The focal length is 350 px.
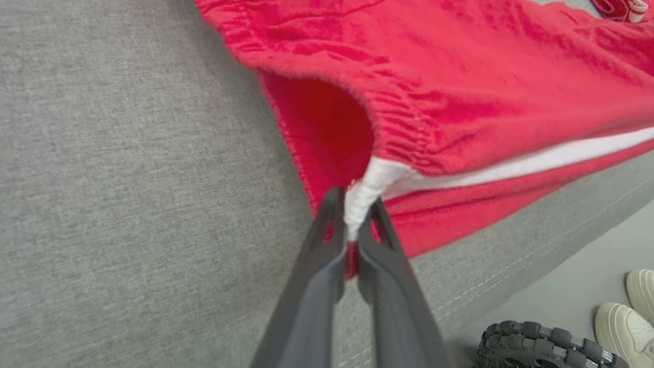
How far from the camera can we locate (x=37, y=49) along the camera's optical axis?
0.417ft

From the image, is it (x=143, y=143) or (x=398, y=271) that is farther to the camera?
(x=143, y=143)

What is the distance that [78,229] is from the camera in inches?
4.63

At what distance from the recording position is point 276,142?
153 millimetres

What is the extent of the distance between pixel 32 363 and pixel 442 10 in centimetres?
26.4

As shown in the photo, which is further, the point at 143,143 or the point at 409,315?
the point at 143,143

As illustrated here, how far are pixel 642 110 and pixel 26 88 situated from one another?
1.018 ft

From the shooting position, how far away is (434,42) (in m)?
0.207

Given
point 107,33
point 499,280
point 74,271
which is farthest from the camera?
point 499,280

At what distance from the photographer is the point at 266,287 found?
0.137 meters

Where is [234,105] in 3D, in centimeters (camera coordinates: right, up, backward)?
(-3.9, 3.3, -15.0)

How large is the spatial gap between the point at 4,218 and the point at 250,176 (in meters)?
0.080

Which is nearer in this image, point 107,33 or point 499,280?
point 107,33

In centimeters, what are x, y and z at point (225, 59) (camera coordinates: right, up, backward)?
(-4.4, 5.4, -15.4)

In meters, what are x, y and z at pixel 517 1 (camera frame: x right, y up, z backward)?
(0.130, 0.125, -0.231)

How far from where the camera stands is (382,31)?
19.8 centimetres

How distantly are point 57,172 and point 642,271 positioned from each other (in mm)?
972

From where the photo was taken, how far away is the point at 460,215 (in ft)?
0.518

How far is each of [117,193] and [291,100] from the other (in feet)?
0.241

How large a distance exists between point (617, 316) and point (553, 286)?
11.4cm

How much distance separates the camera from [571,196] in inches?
9.12

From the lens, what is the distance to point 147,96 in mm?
137

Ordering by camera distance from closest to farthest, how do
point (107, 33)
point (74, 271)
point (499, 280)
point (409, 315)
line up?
point (409, 315) < point (74, 271) < point (107, 33) < point (499, 280)
